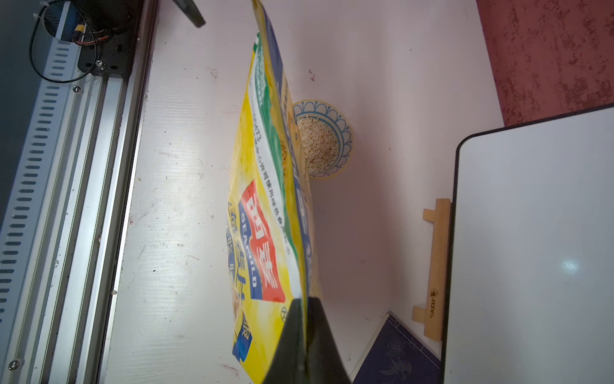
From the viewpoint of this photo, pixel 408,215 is 385 mm away.
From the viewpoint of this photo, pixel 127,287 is 298 mm away.
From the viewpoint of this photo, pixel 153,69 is 366 mm away.
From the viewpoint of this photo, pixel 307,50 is 419 mm away.
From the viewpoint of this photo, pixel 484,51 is 499 mm away.
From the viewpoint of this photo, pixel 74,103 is 332 mm away.
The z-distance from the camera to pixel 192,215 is 329 mm.
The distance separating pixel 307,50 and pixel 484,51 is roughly 425 mm.
